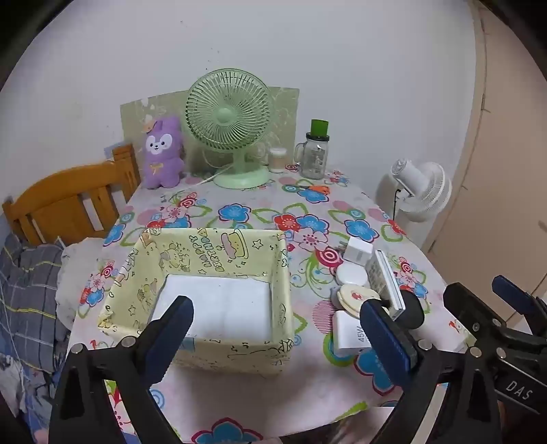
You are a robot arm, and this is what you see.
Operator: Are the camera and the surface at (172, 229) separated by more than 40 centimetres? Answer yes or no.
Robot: No.
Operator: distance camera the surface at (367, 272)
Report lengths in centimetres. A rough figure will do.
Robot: ~35 centimetres.
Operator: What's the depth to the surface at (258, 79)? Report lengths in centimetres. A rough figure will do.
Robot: ~36 centimetres.
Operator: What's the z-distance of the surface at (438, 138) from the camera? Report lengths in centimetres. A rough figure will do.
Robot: ~76 centimetres.
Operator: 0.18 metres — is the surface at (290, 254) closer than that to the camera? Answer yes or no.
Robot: No.
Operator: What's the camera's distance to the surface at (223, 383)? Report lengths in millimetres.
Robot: ~199 millimetres.
